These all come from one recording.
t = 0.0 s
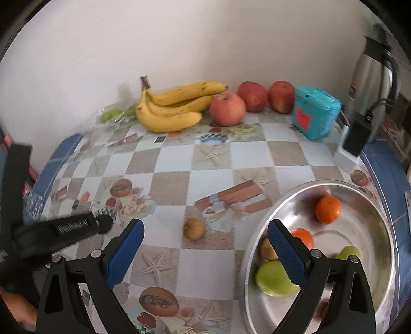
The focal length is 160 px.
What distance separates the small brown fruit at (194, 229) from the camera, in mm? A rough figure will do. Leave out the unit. 171
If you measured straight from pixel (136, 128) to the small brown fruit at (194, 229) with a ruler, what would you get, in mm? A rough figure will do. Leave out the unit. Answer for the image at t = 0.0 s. 332
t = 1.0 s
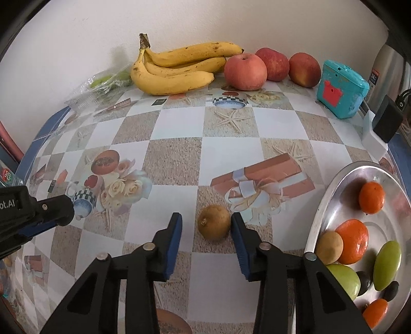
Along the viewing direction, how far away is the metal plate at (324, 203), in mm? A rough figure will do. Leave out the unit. 91
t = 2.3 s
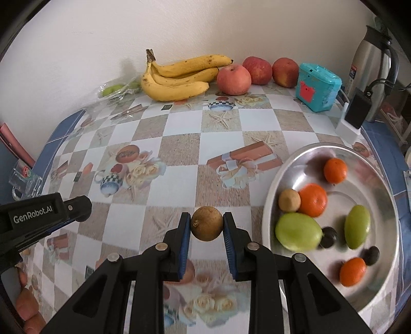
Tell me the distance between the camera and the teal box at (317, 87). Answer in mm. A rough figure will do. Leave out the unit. 200
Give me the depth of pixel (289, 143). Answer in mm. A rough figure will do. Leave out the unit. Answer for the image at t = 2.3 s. 211
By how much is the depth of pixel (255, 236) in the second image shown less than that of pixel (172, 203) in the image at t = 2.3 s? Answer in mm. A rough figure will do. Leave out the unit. 110
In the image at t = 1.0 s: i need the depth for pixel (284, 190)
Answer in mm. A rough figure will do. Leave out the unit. 134
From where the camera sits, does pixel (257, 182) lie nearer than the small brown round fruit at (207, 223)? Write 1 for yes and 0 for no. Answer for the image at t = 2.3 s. 0
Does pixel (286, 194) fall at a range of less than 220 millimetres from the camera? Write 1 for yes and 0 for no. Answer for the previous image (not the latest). 1
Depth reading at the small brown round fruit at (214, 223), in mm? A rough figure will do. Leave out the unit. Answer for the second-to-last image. 106
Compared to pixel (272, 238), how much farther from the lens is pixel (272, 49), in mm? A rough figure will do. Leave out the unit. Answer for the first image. 168
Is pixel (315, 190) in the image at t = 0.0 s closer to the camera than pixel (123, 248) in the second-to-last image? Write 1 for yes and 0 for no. 0
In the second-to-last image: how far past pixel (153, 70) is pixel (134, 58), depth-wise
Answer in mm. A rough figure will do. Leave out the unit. 44
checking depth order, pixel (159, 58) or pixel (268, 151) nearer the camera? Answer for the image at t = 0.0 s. pixel (268, 151)
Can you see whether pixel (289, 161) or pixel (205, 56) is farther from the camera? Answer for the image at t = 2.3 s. pixel (205, 56)
